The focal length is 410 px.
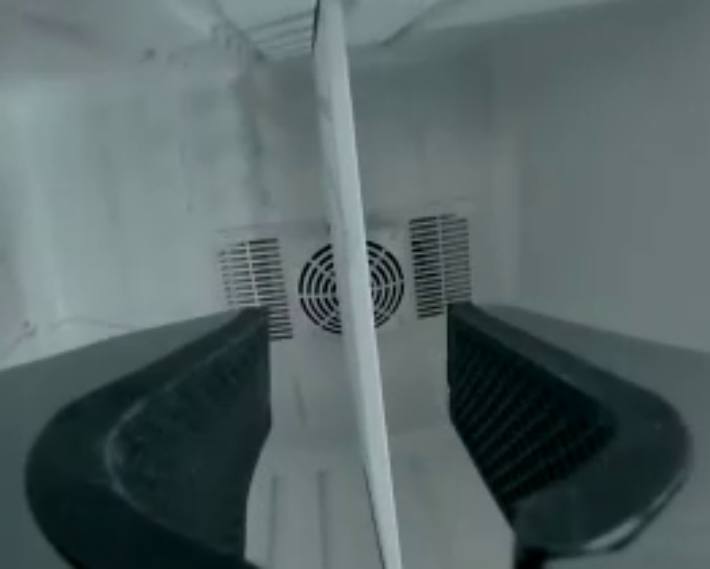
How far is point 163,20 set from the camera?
0.107 metres

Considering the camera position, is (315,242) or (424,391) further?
(424,391)

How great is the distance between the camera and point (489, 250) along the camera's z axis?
1.081ft

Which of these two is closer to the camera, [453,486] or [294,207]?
[294,207]

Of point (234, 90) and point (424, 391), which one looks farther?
point (424, 391)

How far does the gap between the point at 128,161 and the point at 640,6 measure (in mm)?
331

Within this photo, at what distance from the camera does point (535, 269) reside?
305mm

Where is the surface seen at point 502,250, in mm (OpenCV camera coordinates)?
(120, -23, 329)

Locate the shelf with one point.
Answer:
[337, 218]

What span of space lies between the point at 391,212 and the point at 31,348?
300 millimetres

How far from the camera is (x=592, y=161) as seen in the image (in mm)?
203

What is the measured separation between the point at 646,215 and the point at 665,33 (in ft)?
0.290

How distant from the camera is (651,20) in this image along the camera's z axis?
0.120 meters

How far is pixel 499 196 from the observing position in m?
0.309

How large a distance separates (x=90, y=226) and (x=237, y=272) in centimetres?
12.0

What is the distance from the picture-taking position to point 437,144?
28.8 cm

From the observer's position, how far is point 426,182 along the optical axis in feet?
0.983

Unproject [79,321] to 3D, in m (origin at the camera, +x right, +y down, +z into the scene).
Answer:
(-0.224, 0.044, 0.322)
